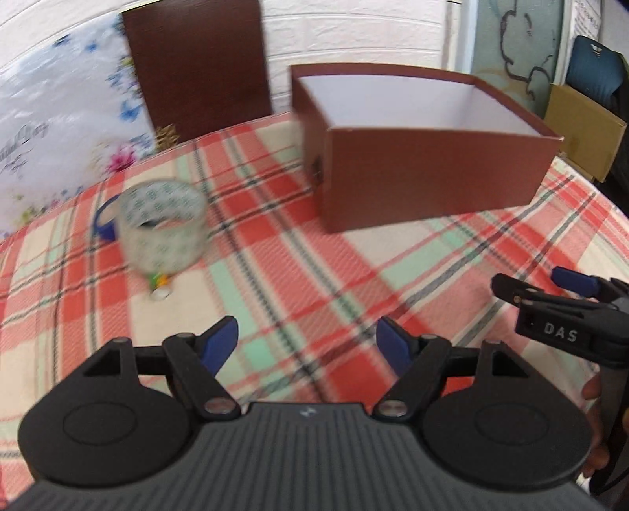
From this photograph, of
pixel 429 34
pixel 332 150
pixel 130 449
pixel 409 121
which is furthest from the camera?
pixel 429 34

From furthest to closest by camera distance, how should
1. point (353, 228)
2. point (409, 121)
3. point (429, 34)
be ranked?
point (429, 34) > point (409, 121) > point (353, 228)

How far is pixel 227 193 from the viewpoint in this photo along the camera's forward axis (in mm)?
288

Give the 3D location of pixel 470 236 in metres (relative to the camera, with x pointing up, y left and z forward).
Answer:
(0.017, -0.149, 0.236)

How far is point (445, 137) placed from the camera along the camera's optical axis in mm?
180

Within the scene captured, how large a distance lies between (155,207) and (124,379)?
21.7 centimetres

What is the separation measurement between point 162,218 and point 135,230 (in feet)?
0.242

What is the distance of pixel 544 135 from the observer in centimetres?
22.1

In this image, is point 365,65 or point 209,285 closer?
point 209,285

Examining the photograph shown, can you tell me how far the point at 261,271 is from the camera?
0.725 ft

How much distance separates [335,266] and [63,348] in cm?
23.7

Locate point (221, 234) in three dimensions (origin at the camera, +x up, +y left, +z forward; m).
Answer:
(0.019, 0.074, 0.251)

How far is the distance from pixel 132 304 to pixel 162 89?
0.972 feet

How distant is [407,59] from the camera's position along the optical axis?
484 millimetres

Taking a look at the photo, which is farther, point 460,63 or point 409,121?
point 460,63

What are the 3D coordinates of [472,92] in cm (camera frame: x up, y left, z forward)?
(22.5, -23.0, 31.2)

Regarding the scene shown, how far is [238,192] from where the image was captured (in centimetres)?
28.9

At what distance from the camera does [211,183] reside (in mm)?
302

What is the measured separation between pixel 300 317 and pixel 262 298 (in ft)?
0.103

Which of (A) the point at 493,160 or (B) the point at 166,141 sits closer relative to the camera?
(A) the point at 493,160

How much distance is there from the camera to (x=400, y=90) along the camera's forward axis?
30.6cm

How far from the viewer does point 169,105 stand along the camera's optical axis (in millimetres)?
341

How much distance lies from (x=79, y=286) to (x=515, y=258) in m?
0.398
